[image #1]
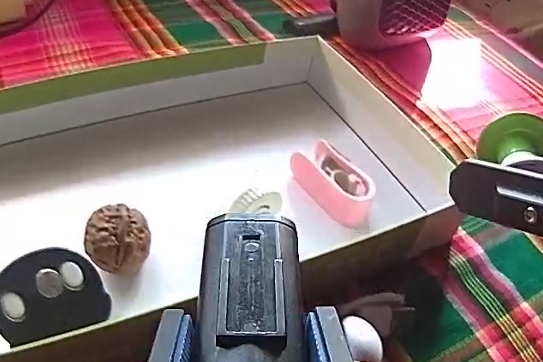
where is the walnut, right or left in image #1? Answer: left
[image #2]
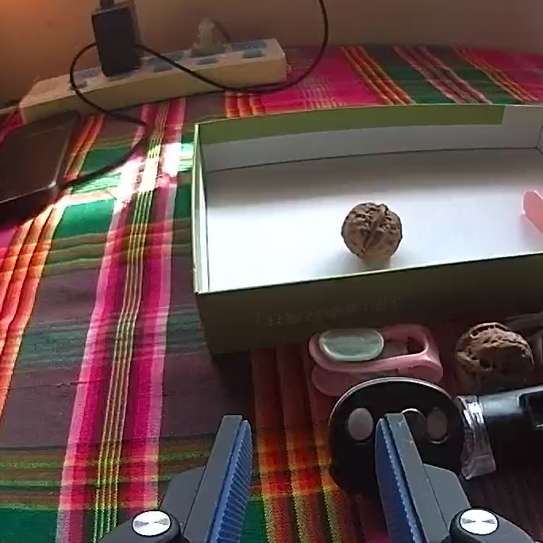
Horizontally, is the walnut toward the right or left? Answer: right
